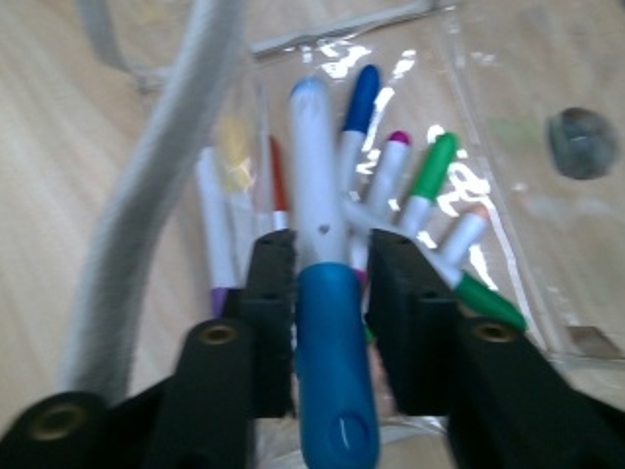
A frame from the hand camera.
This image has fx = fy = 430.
Depth-wise, the blue-capped white marker at x=325, y=294 exceeds the spot at x=213, y=360 by 36 millimetres.
The distance between the lens and the spot at x=364, y=419 is 81 millimetres.
Looking through the camera, the spot at x=575, y=253 is about 271 millimetres away.
Depth comparison of the spot at x=16, y=290 and the spot at x=547, y=376: the farther is the spot at x=16, y=290.
Looking through the camera, the spot at x=67, y=90 is about 251 millimetres away.
